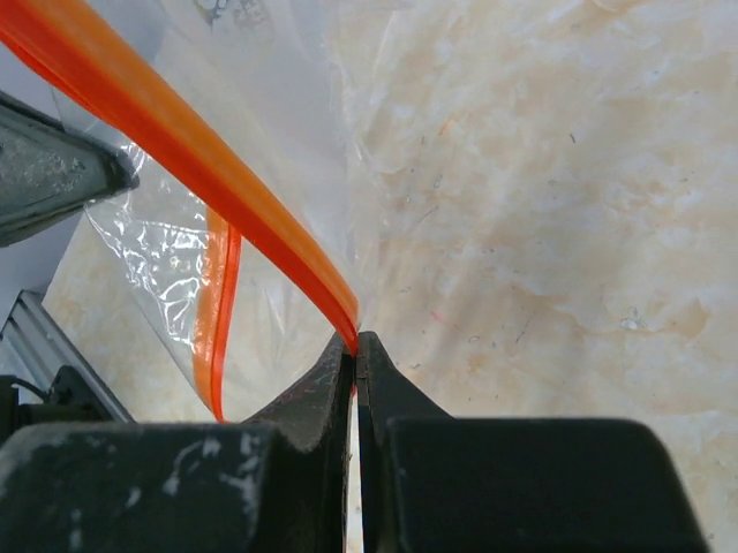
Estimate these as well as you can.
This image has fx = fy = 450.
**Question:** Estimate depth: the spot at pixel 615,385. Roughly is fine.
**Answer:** around 23 centimeters

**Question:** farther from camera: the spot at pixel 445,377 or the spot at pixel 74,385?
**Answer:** the spot at pixel 74,385

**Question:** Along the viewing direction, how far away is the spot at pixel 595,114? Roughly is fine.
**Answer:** around 27 centimeters

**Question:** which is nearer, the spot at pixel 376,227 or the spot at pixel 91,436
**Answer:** the spot at pixel 91,436

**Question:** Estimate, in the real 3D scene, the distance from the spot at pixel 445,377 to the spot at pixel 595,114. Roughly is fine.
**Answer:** around 19 centimeters

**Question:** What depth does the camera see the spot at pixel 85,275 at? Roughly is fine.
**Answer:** around 57 centimeters

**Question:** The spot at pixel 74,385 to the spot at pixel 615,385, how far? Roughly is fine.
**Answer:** around 53 centimeters

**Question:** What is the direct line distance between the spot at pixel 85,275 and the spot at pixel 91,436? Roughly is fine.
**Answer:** around 63 centimeters

